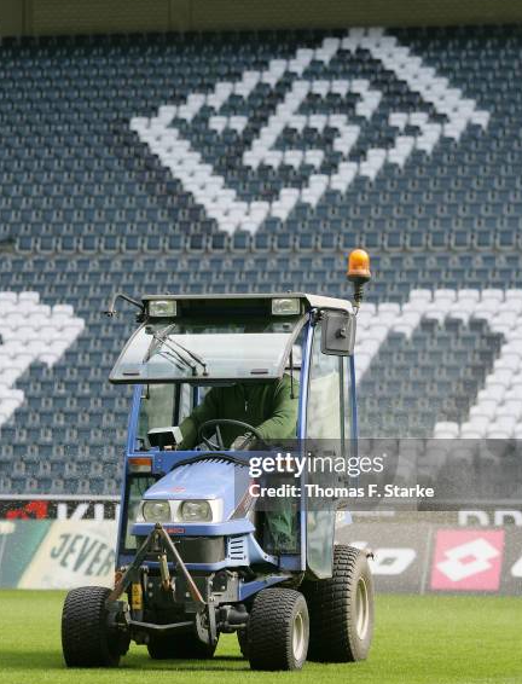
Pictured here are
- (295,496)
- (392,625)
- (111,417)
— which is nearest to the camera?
(295,496)

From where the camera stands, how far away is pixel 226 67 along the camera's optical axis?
56.3m

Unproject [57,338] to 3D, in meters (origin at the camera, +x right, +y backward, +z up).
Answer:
(-3.19, -49.46, 0.05)

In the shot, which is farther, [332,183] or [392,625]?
[332,183]

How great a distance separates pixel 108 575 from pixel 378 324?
1087 cm

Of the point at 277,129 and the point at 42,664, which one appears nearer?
the point at 42,664

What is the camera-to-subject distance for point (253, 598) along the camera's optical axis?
18698 millimetres

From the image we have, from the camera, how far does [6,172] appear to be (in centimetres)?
5500

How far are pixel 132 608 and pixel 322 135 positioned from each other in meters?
36.2

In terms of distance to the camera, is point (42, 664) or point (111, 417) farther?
point (111, 417)

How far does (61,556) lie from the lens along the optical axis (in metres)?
38.7

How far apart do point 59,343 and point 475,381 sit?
7.11 metres

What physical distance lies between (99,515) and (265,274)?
429 inches

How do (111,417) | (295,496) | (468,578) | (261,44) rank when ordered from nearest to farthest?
(295,496) → (468,578) → (111,417) → (261,44)

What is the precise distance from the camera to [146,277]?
5044cm

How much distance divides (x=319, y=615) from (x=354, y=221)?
31655 mm

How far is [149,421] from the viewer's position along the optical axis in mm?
20654

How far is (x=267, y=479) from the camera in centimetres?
1904

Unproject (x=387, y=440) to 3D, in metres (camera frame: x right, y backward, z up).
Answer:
(1.70, -42.62, -1.33)

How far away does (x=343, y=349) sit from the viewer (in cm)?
1925

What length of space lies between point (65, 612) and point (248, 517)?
47.9 inches

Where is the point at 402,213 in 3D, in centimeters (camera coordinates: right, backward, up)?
(231, -5129, 209)

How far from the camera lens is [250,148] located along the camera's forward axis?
54198 millimetres
